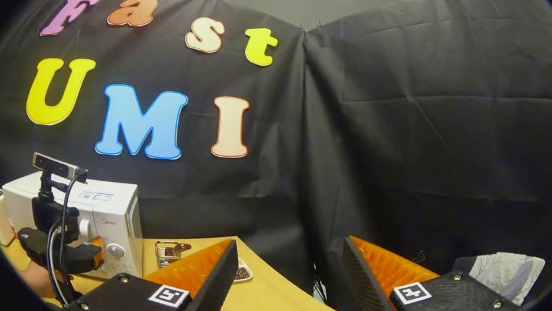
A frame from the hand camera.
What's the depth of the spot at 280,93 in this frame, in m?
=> It's 1.056 m away.
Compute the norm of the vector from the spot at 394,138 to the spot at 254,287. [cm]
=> Approximately 73.6 cm.
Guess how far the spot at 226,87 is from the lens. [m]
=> It's roughly 0.913 m from the lens.
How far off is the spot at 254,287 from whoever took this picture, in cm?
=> Approximately 47.8 cm.
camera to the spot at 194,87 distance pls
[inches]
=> Depth: 32.5 in.
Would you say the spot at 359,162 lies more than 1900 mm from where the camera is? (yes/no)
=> No
